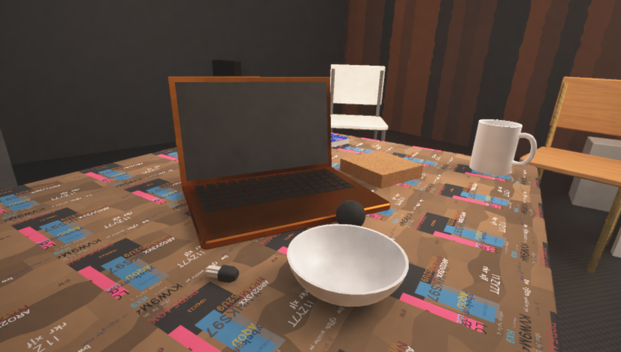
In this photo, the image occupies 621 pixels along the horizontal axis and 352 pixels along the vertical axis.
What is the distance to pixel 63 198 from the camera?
1.762 ft

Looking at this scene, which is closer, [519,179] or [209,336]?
[209,336]

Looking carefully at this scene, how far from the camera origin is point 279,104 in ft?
2.037

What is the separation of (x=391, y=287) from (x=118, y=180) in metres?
0.549

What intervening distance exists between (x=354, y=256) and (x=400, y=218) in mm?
151

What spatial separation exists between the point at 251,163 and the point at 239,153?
0.030m

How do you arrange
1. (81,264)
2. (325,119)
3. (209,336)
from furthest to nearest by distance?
(325,119)
(81,264)
(209,336)

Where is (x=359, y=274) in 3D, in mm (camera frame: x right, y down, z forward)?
(56, 111, 369)

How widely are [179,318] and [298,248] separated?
0.448ft

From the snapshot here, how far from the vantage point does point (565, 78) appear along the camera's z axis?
5.776ft

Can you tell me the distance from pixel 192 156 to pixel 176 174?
0.116 metres

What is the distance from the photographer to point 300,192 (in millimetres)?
559

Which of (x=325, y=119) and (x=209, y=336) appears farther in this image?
(x=325, y=119)

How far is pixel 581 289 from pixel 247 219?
164.7cm

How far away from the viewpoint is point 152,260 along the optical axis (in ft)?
1.269

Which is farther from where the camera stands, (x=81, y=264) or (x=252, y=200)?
(x=252, y=200)

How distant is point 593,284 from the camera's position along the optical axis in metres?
1.455

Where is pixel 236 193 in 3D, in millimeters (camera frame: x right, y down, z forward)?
(-123, 30, 545)

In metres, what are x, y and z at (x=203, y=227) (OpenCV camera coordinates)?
(-0.144, 0.070, 0.439)

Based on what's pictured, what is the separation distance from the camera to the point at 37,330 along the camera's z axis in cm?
28.7

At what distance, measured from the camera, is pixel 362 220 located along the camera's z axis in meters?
0.452

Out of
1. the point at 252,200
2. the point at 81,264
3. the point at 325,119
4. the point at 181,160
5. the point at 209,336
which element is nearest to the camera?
the point at 209,336

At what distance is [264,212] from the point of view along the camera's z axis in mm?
488
